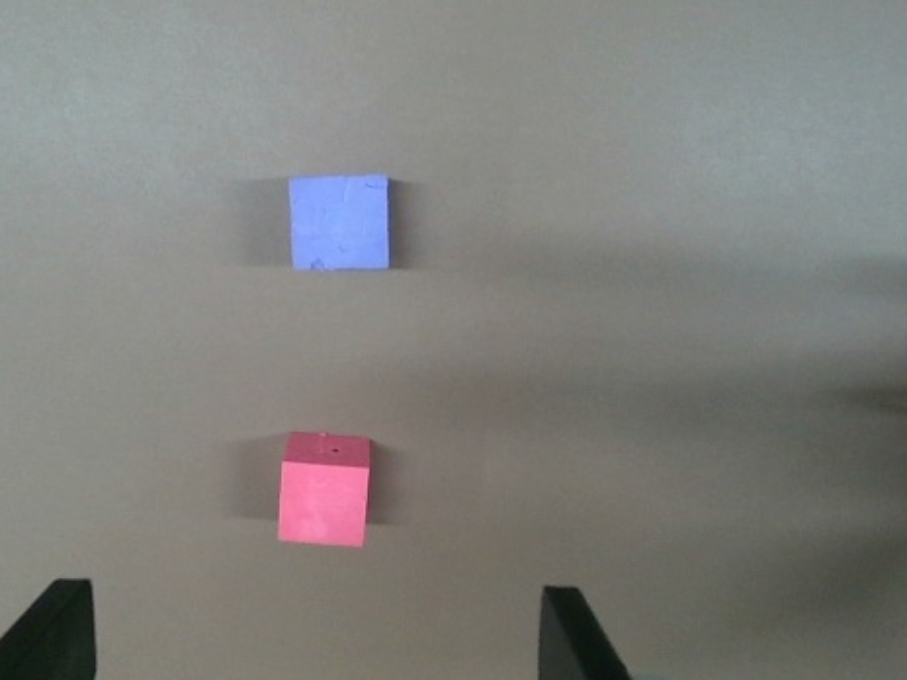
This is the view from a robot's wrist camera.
**is the pinkish-red cube at 321,497 thinner than 3 cm across
Yes or no?**
No.

**the depth at the blue-purple cube at 341,223?**
47.8 cm.

